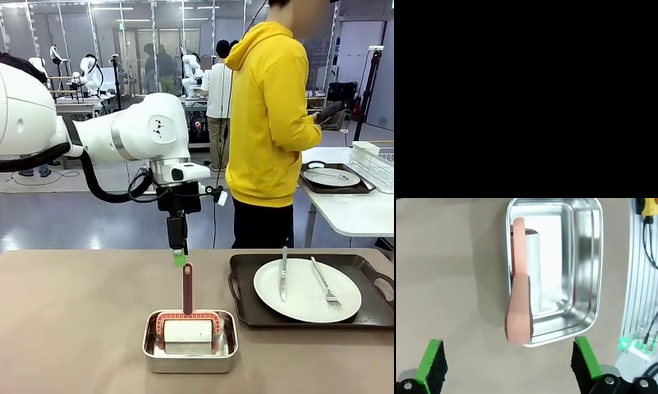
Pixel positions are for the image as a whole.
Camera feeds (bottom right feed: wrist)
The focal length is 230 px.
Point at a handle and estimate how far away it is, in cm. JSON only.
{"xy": [518, 311], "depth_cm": 21.4}
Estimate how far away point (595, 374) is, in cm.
9.9
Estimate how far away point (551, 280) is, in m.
0.327
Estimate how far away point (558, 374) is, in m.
0.384
